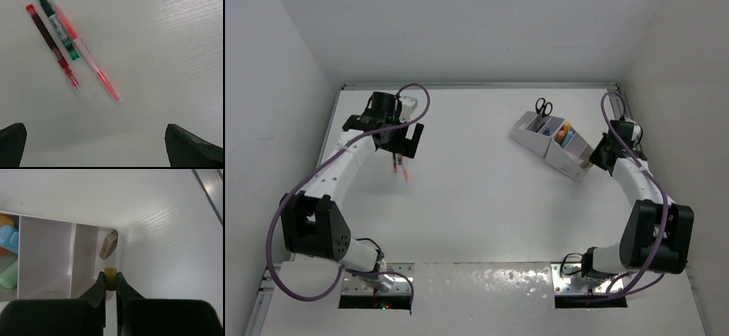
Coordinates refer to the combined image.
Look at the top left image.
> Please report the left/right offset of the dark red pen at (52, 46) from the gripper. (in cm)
Left by 5.6 cm.
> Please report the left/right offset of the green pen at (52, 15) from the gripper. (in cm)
Left by 5.3 cm.
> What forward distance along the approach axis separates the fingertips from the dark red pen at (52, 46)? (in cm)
Roughly 15.2 cm.
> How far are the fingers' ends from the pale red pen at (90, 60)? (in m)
Roughly 0.155 m.
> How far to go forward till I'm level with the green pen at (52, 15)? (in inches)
Roughly 6.7 in.
